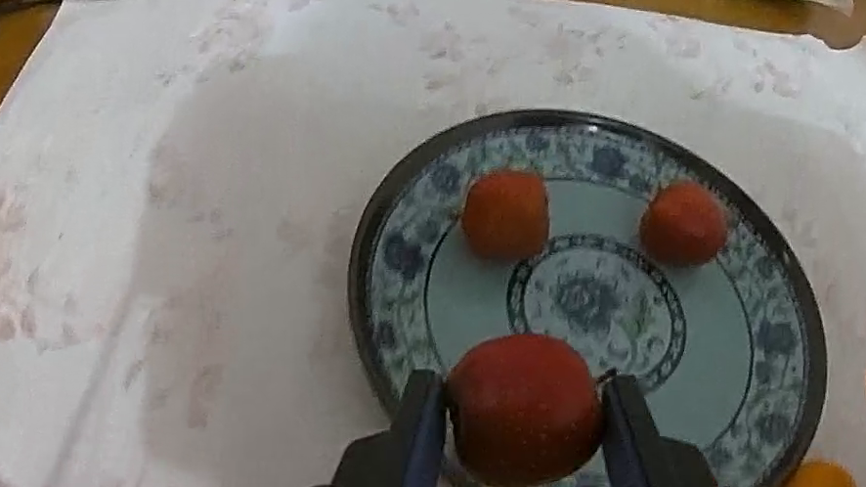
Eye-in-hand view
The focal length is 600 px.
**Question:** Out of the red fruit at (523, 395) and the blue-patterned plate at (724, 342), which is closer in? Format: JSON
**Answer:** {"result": "red fruit"}

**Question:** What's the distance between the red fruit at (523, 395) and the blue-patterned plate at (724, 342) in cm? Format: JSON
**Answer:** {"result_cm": 13.4}

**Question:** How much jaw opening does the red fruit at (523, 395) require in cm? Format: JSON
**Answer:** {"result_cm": 2.8}

